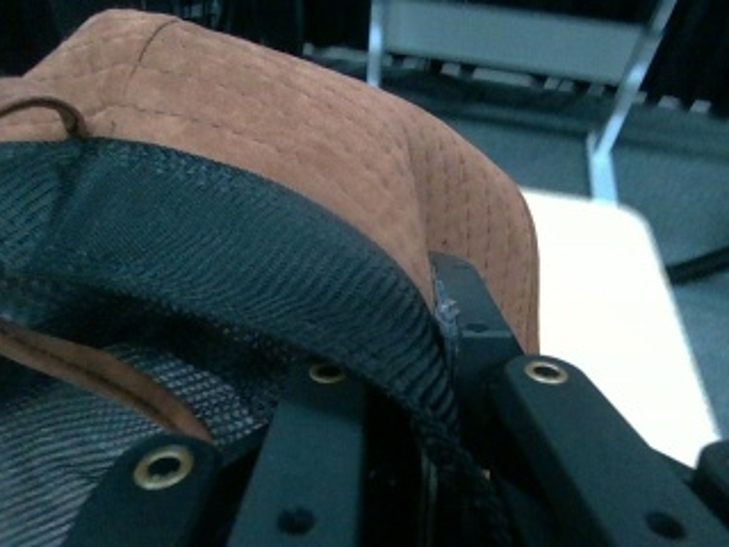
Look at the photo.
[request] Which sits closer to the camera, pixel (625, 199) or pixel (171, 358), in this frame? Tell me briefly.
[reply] Pixel (171, 358) is nearer the lens.
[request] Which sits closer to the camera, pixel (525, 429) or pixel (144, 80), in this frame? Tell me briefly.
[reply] Pixel (525, 429) is nearer the lens.
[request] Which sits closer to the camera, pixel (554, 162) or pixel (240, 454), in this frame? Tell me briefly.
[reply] Pixel (240, 454) is nearer the lens.
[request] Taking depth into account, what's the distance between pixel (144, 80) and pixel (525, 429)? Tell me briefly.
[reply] Close to 93 mm.
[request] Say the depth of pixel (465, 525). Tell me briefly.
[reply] Maybe 68 mm.
